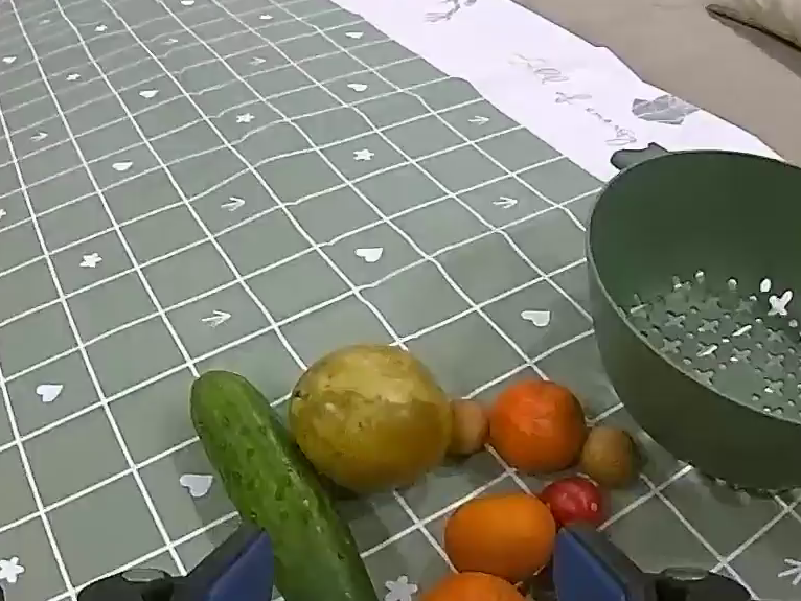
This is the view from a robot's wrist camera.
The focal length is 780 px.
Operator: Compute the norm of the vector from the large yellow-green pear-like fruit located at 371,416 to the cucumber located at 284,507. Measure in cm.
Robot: 4.9 cm
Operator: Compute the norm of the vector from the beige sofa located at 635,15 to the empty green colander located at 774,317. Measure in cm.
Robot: 43.7 cm
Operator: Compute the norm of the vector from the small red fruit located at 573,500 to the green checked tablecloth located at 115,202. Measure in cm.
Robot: 36.2 cm
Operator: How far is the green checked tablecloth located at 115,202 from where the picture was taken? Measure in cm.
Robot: 49.4 cm
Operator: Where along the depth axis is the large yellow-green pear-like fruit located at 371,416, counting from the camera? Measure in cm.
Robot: 30.3 cm
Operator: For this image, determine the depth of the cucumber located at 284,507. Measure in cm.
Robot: 29.8 cm
